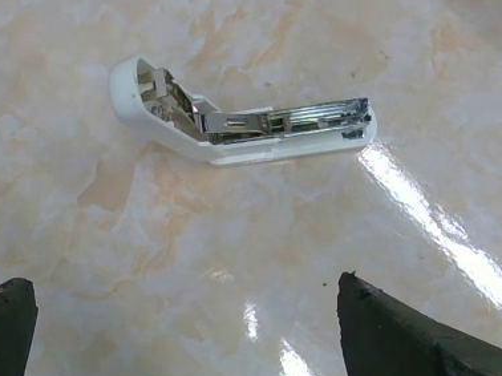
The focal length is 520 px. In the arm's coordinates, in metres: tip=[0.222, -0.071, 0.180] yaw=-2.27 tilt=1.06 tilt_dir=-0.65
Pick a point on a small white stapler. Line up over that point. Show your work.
Small white stapler: pixel (186, 122)
Where the gripper would land: (211, 307)
Gap right in the picture ≈ -0.008 m
Gap up in the picture ≈ 0.089 m
Picture right, in the arm's axes = (cos(yaw), sin(yaw)) = (cos(-2.27), sin(-2.27)) = (-0.644, -0.765)
Picture up, in the arm's axes = (-sin(yaw), cos(yaw)) = (0.765, -0.644)
Move = gap right · picture right + gap up · picture up = -0.008 · (-0.644, -0.765) + 0.089 · (0.765, -0.644) = (0.073, -0.051) m
Target = tip + move = (0.222, -0.071) + (0.073, -0.051) = (0.295, -0.122) m
Distance to move = √(0.073² + (-0.051)²) = 0.089 m
Lined up before the move (within 0.02 m)? 0.089 ≥ 0.02, so no
